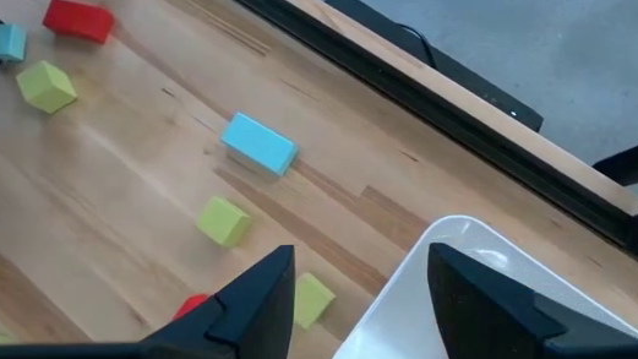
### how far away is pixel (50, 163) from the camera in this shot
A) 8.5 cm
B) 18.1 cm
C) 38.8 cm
C

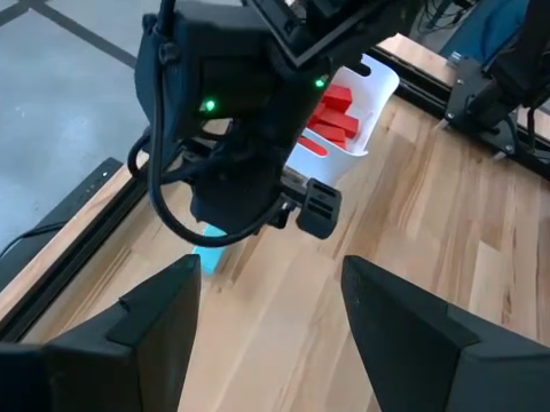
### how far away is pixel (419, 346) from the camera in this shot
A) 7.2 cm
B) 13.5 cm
A

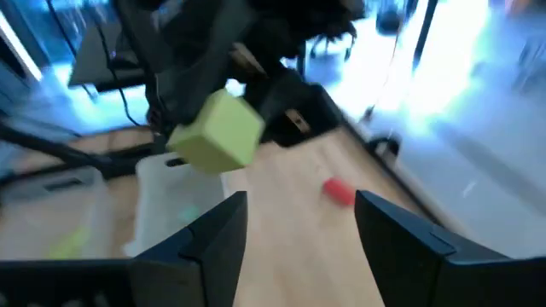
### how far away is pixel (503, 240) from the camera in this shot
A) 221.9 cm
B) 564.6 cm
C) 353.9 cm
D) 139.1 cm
D

